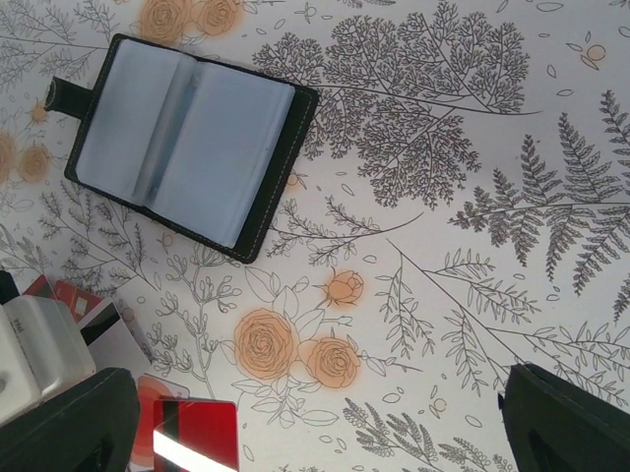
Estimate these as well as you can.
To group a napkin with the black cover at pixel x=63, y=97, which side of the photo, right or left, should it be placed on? left
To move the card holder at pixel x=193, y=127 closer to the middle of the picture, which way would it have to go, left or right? right
